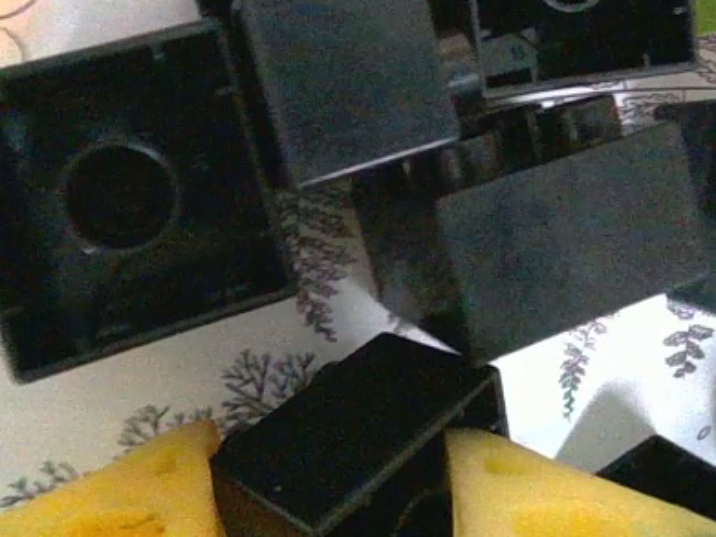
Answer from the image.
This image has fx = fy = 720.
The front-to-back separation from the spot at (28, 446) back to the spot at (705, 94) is 23 mm.
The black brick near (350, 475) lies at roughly 81 mm from the camera.
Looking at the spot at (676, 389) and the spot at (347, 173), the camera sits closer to the spot at (347, 173).
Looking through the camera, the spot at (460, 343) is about 83 mm away.
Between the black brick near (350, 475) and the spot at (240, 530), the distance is 14 mm.
